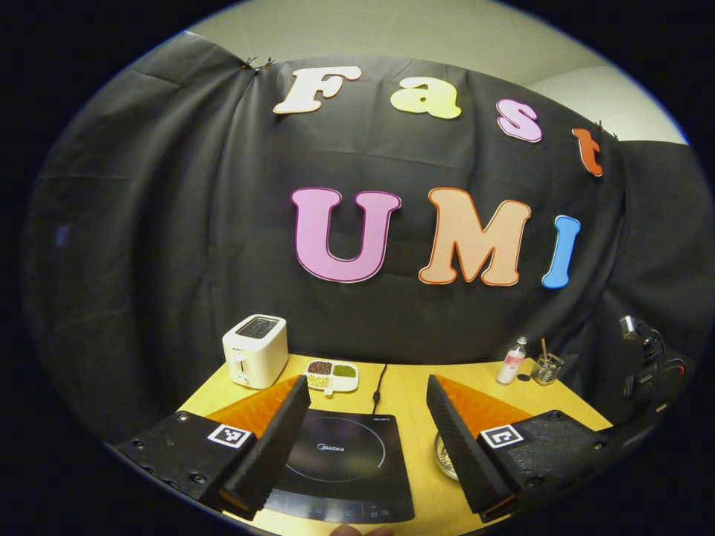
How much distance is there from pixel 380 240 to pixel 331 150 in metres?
0.313

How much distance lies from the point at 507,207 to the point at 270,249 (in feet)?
2.271

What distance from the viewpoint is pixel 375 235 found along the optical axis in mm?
612

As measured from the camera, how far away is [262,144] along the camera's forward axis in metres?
0.575

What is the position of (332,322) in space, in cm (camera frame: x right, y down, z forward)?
(-7.4, 18.1, 67.6)

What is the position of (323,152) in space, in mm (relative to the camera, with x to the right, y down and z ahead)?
(-96, -358, 575)

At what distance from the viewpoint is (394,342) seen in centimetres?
68.5

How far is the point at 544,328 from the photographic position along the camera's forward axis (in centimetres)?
65.4

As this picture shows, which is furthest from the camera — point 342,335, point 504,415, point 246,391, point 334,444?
point 342,335

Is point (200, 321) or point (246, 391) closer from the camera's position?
point (246, 391)

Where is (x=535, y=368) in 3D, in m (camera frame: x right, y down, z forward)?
(0.595, 0.385, 0.563)

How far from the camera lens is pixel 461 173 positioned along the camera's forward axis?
56.7 cm

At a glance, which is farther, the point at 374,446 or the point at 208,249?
the point at 208,249

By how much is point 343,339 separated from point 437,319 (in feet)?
0.950

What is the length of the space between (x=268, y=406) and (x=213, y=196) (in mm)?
729

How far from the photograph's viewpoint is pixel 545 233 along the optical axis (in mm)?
580

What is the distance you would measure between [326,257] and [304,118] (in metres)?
0.478

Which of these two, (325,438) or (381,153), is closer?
(325,438)

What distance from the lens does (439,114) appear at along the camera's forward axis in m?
0.533

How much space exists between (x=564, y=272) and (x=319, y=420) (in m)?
0.900

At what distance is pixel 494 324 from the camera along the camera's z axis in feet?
2.174

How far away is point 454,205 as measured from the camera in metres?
0.577

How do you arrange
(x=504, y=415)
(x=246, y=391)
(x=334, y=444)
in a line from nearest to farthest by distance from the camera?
(x=504, y=415) → (x=334, y=444) → (x=246, y=391)
